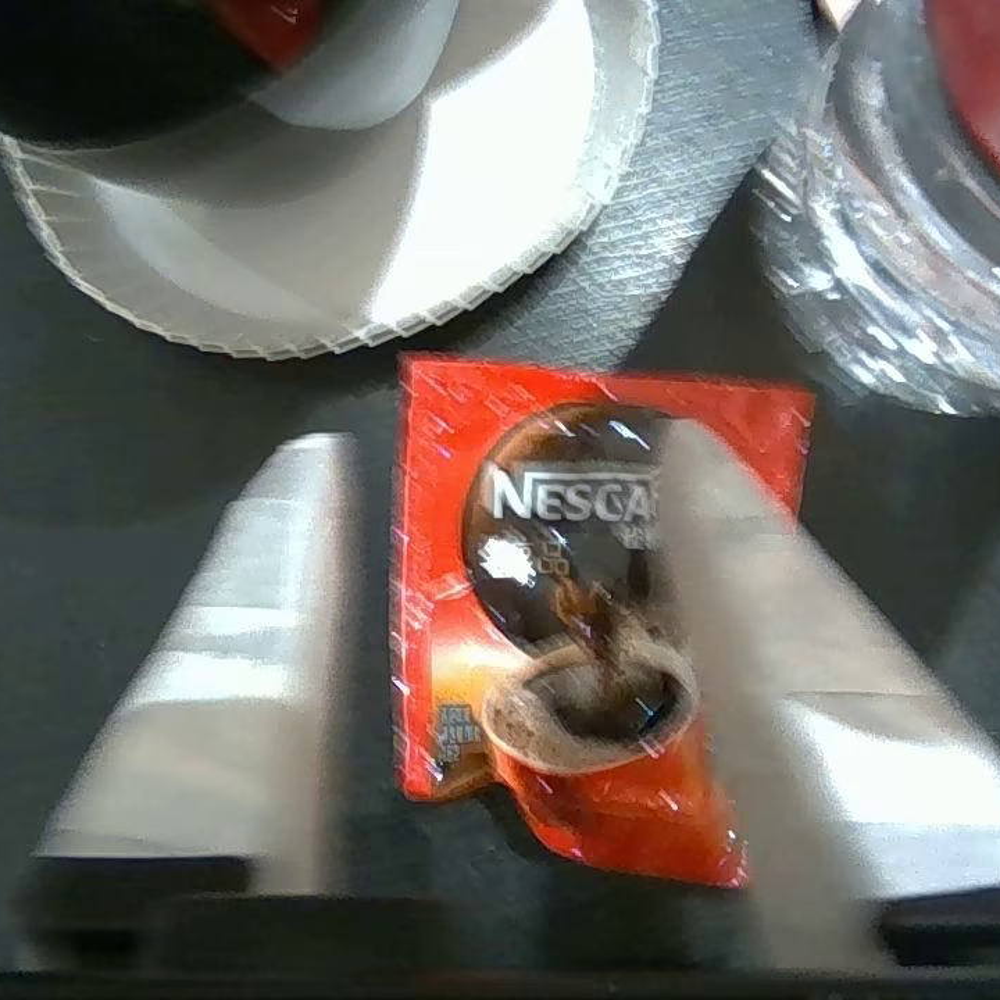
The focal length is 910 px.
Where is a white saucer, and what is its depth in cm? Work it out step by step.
Pixel: (277, 240)
Edges: (66, 274), (647, 108)
Size in the image = √((647 - 66)² + (274 - 108)²) = 604 px
Physical size ≈ 10.4 cm
Depth = focal length · physical size / size in the image = 910 · 10.4 / 604 = 15.7 cm
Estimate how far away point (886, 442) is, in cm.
15.3
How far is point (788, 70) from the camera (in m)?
0.16
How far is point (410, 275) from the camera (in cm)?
15.8
